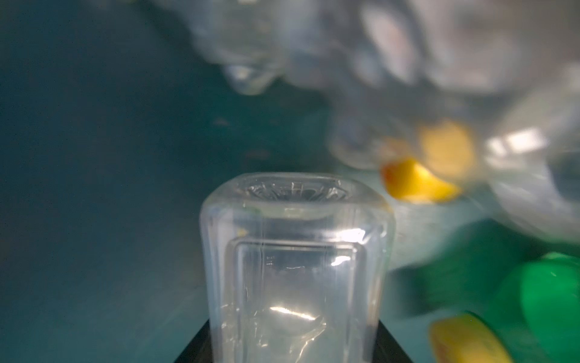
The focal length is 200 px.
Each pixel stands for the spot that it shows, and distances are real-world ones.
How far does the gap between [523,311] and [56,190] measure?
0.244 meters

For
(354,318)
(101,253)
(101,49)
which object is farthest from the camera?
(101,253)

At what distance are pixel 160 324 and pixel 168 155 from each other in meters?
0.099

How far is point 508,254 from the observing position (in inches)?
4.41

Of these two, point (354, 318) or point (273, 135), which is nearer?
point (354, 318)

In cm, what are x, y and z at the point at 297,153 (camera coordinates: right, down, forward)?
(0.5, -2.0, 10.5)

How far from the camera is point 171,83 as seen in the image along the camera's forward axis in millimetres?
100

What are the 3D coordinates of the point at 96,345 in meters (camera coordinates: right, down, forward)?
(-0.125, 0.092, 0.132)

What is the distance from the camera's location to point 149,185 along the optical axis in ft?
0.363

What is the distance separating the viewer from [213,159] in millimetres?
107

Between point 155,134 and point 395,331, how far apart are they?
0.174 metres

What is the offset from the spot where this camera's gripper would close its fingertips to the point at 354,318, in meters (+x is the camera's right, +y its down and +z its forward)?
(0.026, -0.007, -0.017)

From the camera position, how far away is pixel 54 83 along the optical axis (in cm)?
10.1

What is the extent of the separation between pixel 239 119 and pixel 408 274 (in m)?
0.123

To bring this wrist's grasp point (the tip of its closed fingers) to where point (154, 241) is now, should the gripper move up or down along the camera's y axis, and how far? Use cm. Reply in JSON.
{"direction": "up", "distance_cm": 2.6}

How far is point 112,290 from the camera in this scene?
124mm

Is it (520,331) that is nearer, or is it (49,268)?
(520,331)

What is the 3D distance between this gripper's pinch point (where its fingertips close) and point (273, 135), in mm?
80

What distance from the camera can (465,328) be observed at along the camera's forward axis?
9.5cm

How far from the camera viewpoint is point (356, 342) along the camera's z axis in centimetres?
7.4

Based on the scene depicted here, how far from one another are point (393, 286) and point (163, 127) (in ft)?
0.495

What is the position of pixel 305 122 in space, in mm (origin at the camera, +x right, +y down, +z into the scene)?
(9, -34, 101)

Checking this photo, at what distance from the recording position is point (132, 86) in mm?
101

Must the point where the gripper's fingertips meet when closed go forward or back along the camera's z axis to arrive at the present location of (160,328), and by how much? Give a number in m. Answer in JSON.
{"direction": "forward", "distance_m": 0.034}

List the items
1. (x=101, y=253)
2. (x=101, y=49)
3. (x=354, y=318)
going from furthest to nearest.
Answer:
(x=101, y=253) → (x=101, y=49) → (x=354, y=318)

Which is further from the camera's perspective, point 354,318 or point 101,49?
point 101,49

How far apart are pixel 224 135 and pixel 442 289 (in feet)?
0.483
